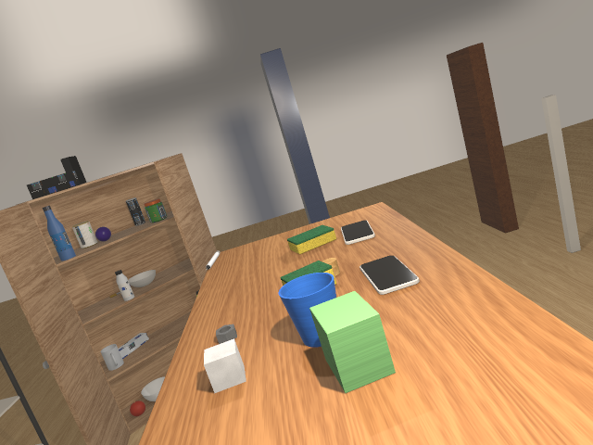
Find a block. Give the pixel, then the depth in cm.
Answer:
(224, 365), 60.8 cm

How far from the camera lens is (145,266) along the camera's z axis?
2.30 meters

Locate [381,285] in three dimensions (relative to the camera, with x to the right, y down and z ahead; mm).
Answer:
(144, 107, 769)

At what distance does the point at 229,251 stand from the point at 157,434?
793mm

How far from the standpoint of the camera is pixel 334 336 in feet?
1.68

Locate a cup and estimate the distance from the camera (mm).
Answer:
[305,302], 621 mm

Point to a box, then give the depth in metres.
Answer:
[352,340], 0.518 metres

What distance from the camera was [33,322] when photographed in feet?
4.99

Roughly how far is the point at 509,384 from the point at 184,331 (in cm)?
58.1

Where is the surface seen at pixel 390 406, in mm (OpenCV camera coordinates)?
(101, 197, 484)

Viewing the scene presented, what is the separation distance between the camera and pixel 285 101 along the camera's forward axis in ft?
8.97

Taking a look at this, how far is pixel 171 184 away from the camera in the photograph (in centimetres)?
192.8

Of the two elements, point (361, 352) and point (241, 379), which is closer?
point (361, 352)

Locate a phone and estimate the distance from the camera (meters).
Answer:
(388, 274), 0.801 meters

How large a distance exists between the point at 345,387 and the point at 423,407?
95 millimetres

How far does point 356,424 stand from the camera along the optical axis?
0.47 m

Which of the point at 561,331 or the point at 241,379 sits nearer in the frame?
the point at 561,331

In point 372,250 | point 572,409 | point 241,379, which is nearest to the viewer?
point 572,409

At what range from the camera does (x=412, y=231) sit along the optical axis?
1016 millimetres

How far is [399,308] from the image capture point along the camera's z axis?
27.09 inches

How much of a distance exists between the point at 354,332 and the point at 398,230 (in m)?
0.57
